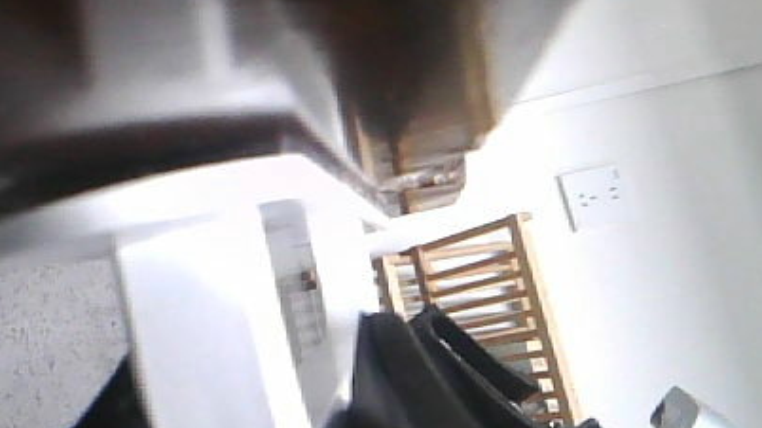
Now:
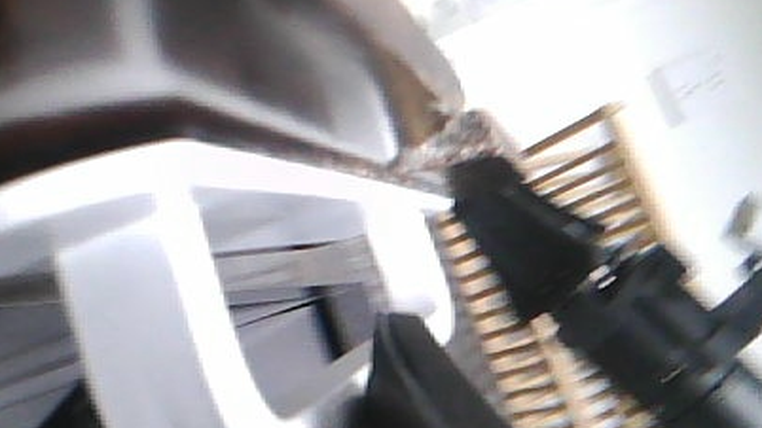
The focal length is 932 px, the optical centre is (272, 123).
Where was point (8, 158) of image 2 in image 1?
moved
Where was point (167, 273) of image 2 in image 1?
moved
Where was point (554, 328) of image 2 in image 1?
out of view
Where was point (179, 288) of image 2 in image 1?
moved
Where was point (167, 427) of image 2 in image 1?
moved
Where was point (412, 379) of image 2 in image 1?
on the gripper
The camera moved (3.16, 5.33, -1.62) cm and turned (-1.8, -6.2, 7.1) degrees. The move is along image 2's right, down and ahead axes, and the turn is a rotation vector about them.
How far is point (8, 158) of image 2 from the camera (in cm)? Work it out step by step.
Match in image 1: it moved, so can't triangulate
Depth ~ 8.1 cm
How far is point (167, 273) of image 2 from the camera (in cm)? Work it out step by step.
Match in image 1: it moved, so can't triangulate
Depth ~ 7.9 cm
